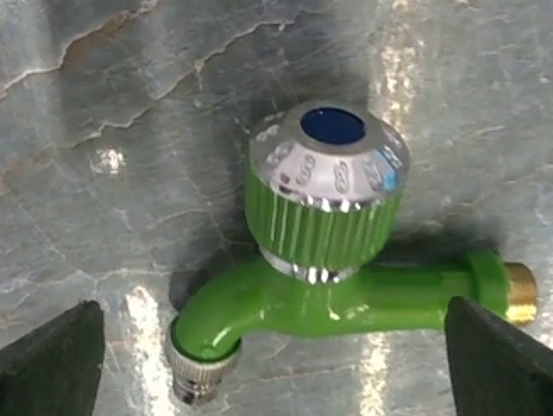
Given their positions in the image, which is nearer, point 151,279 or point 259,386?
point 151,279

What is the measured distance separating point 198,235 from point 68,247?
3.7 centimetres

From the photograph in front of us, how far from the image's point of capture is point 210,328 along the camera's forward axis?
18.6cm

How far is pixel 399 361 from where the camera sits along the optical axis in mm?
232

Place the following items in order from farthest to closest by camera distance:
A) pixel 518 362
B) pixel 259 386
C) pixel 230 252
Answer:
pixel 259 386
pixel 230 252
pixel 518 362

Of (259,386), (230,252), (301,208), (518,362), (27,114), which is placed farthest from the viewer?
(259,386)

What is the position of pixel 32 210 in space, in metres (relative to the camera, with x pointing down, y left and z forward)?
(0.001, 0.067, 0.182)

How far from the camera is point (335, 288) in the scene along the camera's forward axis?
6.97 inches

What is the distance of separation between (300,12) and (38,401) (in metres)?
0.10

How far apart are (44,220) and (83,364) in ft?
0.21

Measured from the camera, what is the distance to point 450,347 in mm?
140

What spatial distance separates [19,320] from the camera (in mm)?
204

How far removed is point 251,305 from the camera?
181 millimetres

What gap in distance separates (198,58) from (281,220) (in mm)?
46

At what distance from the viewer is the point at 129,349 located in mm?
215

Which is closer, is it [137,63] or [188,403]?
[137,63]

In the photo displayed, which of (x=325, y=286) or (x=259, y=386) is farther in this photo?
(x=259, y=386)

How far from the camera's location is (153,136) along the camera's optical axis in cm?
17.4

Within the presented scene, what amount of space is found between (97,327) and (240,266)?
5.4cm

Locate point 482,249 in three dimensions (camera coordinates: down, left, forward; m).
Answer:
(0.013, -0.065, 0.206)

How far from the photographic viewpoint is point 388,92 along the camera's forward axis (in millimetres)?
173

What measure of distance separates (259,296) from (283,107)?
5.1cm

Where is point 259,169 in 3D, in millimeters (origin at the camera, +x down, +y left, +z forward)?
(-9, 4, 150)
